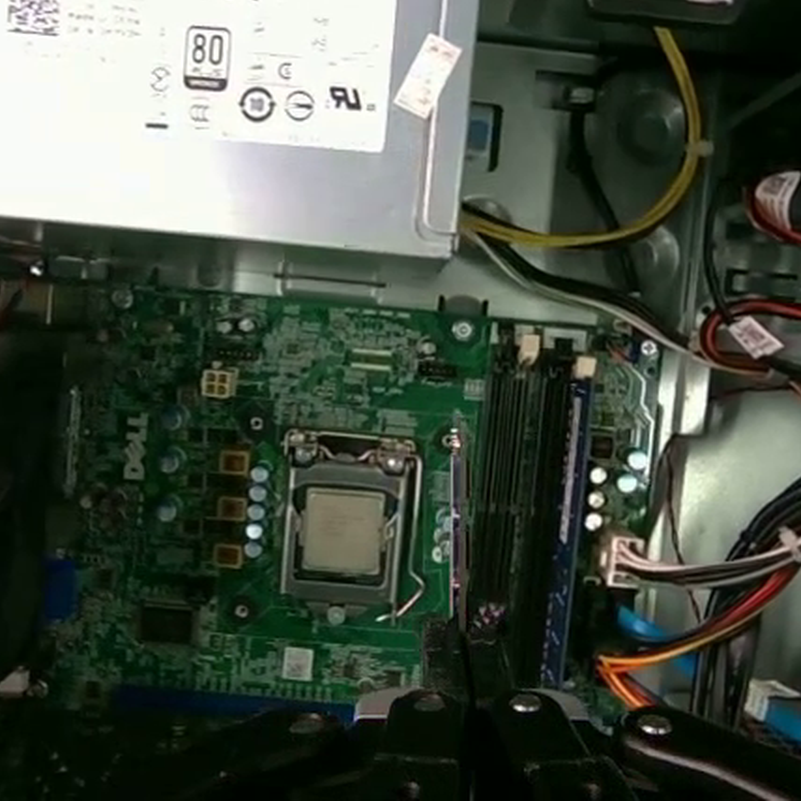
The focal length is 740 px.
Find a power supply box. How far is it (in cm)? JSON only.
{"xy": [208, 70], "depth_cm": 14.3}
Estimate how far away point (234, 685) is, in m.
0.29
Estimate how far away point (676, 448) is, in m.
0.31
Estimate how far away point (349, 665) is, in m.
0.29
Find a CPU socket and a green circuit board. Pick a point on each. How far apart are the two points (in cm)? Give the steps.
CPU socket: pixel (354, 483), depth ≈ 28.5 cm
Green circuit board: pixel (201, 390), depth ≈ 28.8 cm
Difference in the image plane ≈ 7.0 cm
Depth difference = 28.8 - 28.5 = 0.3 cm
Total distance = sqrt(difference in the image plane^2 + depth difference^2) = sqrt(7.0^2 + 0.3^2) = 7.0 cm
